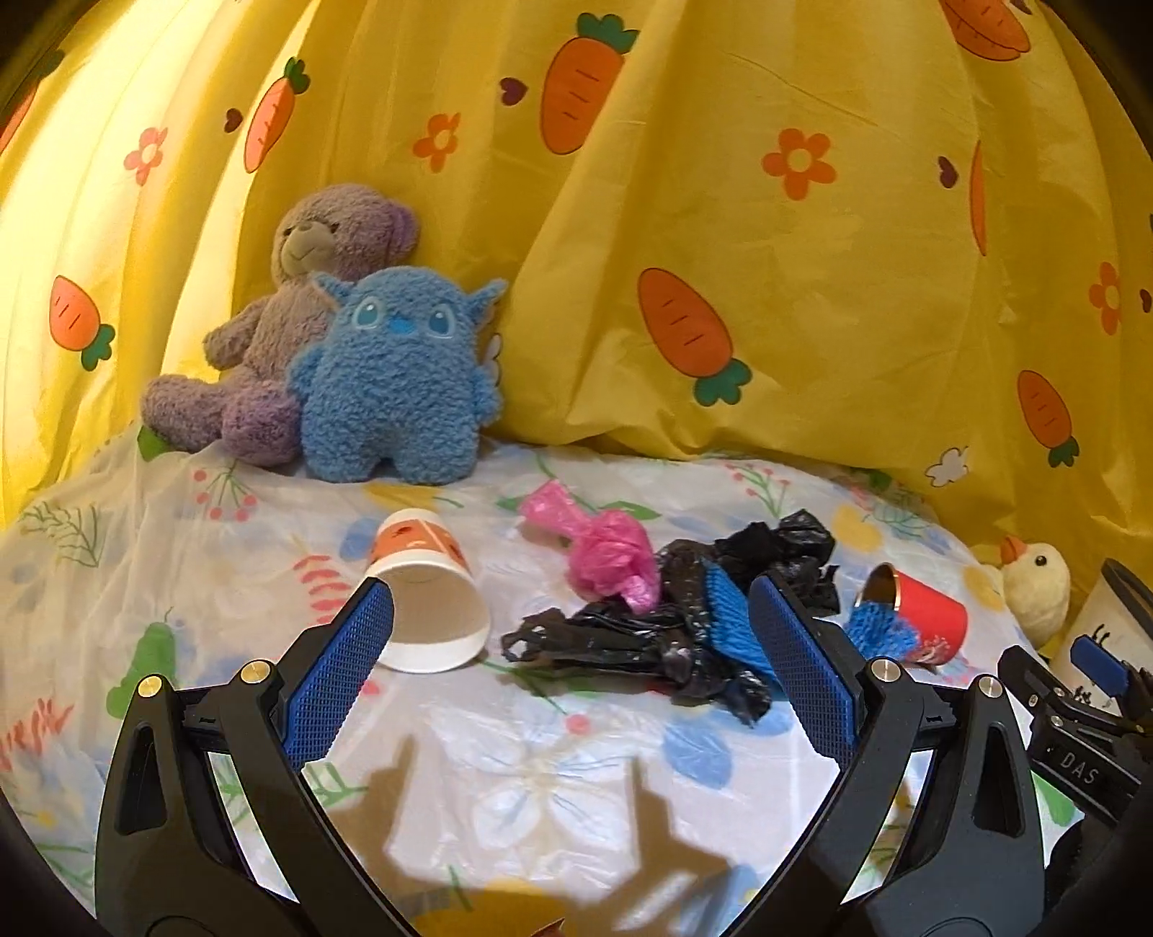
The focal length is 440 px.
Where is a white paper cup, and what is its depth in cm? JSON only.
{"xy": [442, 619], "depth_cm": 21.1}
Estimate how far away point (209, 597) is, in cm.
19.8
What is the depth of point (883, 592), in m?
0.26
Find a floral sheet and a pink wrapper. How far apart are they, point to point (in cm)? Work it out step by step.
Floral sheet: pixel (502, 801), depth ≈ 14.6 cm
Pink wrapper: pixel (610, 558), depth ≈ 26.0 cm
Offset in the image plane ≈ 10.4 cm
Depth offset = 26.0 - 14.6 = 11.4 cm
Total distance = sqrt(offset in the image plane^2 + depth offset^2) = sqrt(10.4^2 + 11.4^2) = 15.4 cm
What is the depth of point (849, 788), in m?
0.04
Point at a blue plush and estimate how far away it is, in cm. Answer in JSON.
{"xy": [394, 382], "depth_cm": 33.9}
